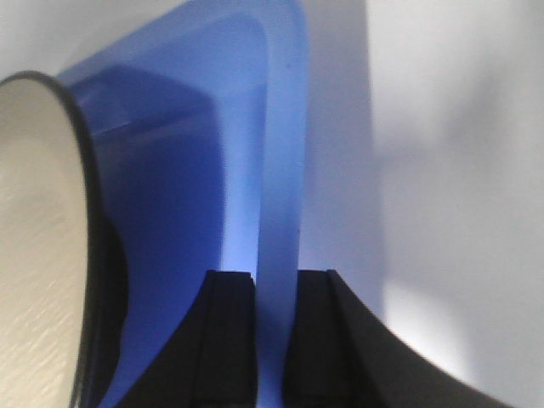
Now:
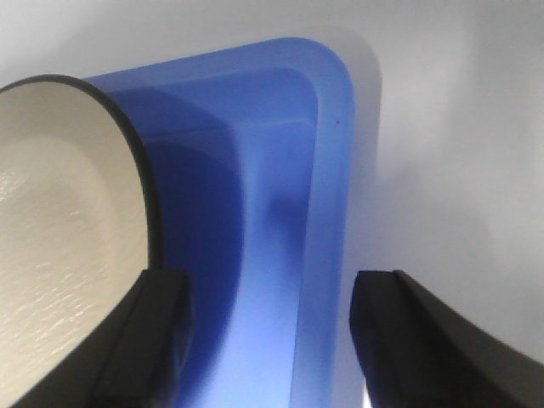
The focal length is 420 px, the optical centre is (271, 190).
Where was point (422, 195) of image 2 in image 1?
[475, 65]
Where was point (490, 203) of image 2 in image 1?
out of view
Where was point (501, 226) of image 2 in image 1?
out of view
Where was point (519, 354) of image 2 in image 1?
on the gripper
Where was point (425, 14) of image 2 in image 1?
out of view
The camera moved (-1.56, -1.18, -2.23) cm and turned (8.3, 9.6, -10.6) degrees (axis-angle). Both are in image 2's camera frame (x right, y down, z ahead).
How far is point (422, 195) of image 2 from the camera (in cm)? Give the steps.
Same point in image 1: (475, 65)
Lens distortion: small
Corrected for the turn = (475, 65) rotated by (-8.3, -9.6, 10.6) degrees = (402, 164)
Shift in y = 164 - 195 = -31 px
Pixels from centre = 164 - 190 = -26 px
Depth = (focal length * move down - pixels from centre * move ahead) / shift = (420 * (-1.18) - (-26) * (-2.23)) / (-31) = (-495.6 - 57.98) / (-31) = -553.58 / (-31) = 17.9 cm
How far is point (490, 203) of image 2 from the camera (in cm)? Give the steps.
Same point in image 1: out of view, so can't triangulate
Depth ≈ 17.1 cm
